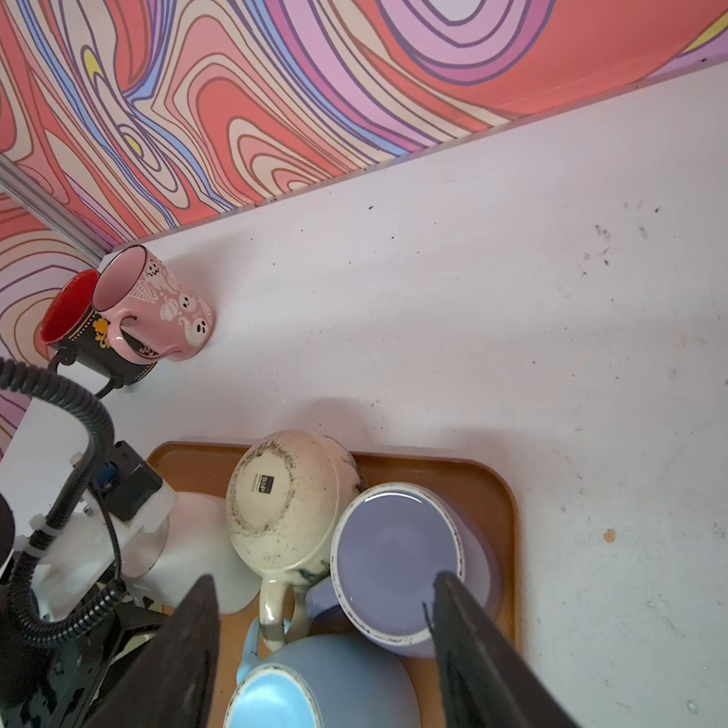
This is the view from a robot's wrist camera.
Suppose a leash fixed at the camera lets a toy go as far as the pink mug located at (149, 307) at most. Could the toy get to the blue mug located at (327, 680)?
yes
At a constant speed, which of the handle located at (117, 340) or the cream mug located at (295, 483) would the camera reach sooner if heading straight for it?
the cream mug
If the blue mug located at (327, 680) is towed to the left on screen, is it being pulled toward the handle located at (117, 340)?
yes
Sweeping the gripper from the image's left edge toward its right edge, which object does it meet first, the cream mug located at (295, 483) or the handle located at (117, 340)?
the handle
If someone named the wrong side of the pink mug located at (149, 307) for the blue mug located at (327, 680) from the camera's view, which side would the error say: left or right?
left
